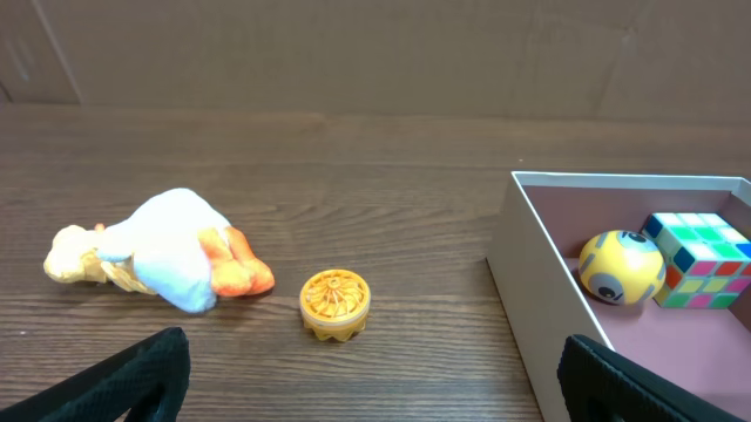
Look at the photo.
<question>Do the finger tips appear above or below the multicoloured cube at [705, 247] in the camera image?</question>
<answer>below</answer>
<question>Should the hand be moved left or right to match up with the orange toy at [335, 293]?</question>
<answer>left</answer>
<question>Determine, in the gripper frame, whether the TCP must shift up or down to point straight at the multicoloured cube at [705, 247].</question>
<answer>down</answer>
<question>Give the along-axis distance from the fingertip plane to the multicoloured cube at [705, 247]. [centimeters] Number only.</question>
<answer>17.3</answer>
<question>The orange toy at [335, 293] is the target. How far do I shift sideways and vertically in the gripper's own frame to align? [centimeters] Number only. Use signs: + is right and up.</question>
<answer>-3.0, -10.3</answer>
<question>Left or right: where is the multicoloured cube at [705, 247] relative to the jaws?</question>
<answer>right</answer>
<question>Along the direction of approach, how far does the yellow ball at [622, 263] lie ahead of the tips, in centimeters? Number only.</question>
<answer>16.2</answer>
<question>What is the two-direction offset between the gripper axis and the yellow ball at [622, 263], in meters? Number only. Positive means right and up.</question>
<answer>+0.180, -0.083</answer>
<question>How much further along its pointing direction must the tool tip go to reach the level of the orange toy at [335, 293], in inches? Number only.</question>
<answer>6.0</answer>
